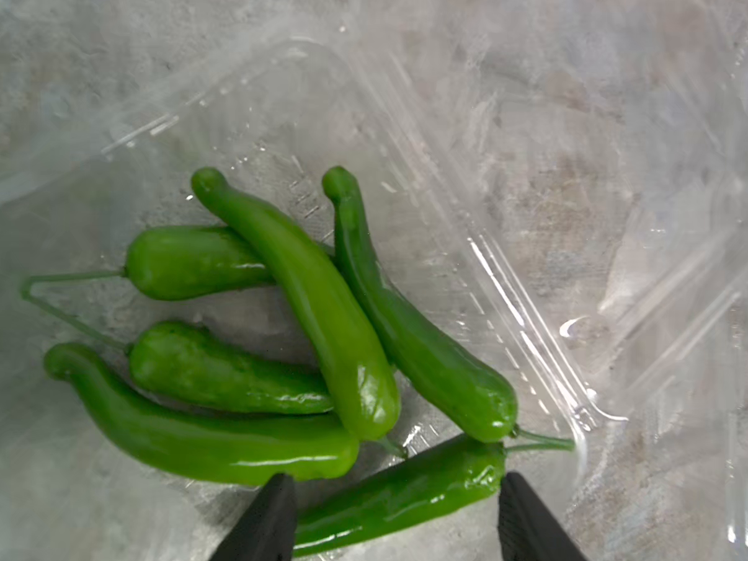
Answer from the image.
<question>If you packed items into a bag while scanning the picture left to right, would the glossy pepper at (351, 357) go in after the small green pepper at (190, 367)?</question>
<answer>yes</answer>
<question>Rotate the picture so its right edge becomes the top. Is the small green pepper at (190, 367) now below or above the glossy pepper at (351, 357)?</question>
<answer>below</answer>
